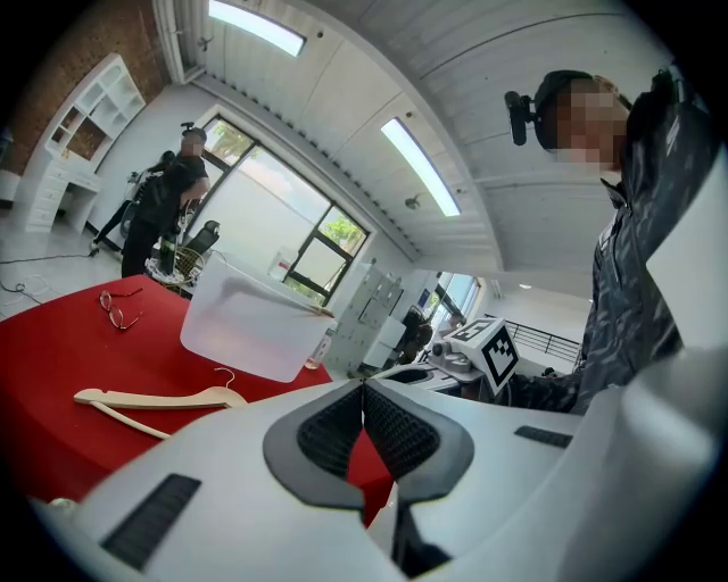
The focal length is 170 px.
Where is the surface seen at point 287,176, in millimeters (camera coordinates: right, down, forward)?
(-1238, -1879, 2290)

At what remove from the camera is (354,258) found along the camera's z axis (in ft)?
9.979

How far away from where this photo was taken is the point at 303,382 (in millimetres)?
486

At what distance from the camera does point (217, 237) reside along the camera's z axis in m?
1.614

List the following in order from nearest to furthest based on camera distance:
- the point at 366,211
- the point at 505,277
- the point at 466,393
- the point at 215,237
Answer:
1. the point at 466,393
2. the point at 215,237
3. the point at 505,277
4. the point at 366,211

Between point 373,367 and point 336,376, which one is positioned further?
point 373,367

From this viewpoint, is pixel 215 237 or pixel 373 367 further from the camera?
pixel 373 367

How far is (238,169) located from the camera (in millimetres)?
1890

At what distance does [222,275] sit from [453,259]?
3167 mm

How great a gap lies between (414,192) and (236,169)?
2671 millimetres

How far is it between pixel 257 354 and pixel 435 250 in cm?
331.4

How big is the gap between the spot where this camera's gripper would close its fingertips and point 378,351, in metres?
2.995

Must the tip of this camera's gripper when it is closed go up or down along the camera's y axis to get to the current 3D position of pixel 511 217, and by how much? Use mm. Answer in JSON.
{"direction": "up", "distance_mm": 930}

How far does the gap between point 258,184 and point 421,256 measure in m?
3.246

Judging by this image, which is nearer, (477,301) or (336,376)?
(336,376)

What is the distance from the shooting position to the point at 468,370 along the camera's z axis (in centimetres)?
16.1

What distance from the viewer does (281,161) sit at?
2156mm

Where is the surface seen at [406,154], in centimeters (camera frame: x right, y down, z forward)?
(37.6, -123.4, 123.6)

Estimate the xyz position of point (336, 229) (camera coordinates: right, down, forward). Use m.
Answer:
(-0.490, -1.124, 2.848)

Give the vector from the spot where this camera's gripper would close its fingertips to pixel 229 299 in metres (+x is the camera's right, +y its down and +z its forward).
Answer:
(-0.301, -0.039, 0.204)

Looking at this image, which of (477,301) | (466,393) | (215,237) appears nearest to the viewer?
(466,393)

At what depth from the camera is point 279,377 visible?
1.350 ft

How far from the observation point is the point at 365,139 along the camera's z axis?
1.630 meters

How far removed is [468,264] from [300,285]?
9.145 feet

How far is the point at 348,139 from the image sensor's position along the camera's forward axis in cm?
171.4

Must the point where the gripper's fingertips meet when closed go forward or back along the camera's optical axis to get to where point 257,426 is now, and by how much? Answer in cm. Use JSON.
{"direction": "back", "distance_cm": 5.6}

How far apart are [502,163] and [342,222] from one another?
244.8 centimetres
